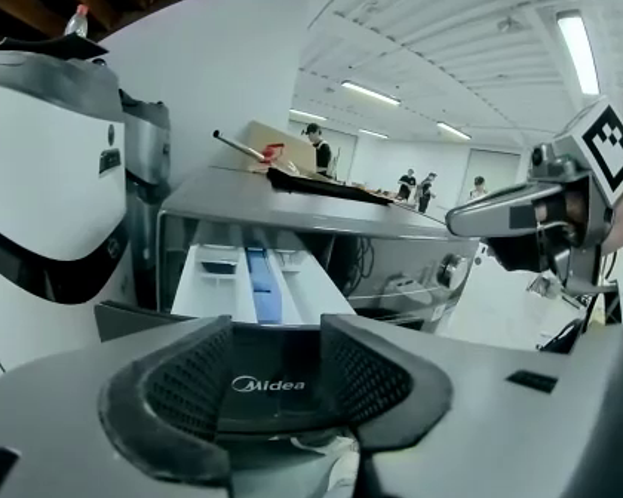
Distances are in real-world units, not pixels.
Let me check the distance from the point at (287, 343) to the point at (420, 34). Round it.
Around 302 centimeters.
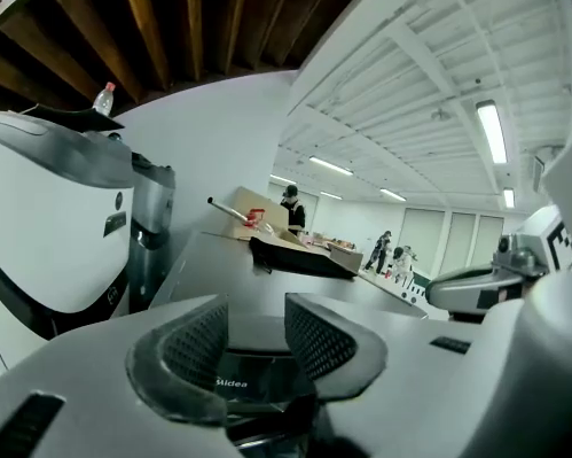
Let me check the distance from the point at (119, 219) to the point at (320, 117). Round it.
Around 271 centimeters.
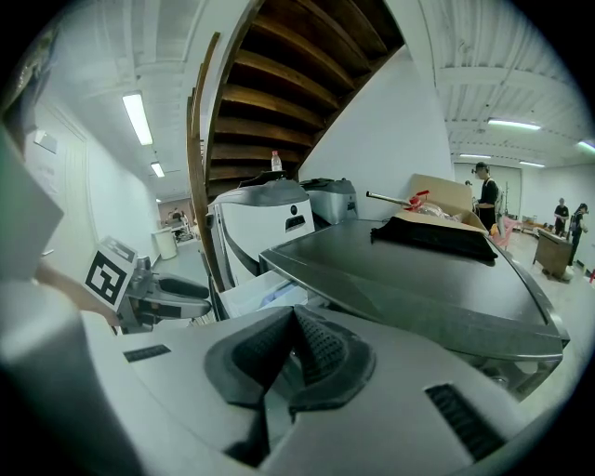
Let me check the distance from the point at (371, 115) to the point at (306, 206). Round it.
Around 126 centimeters.
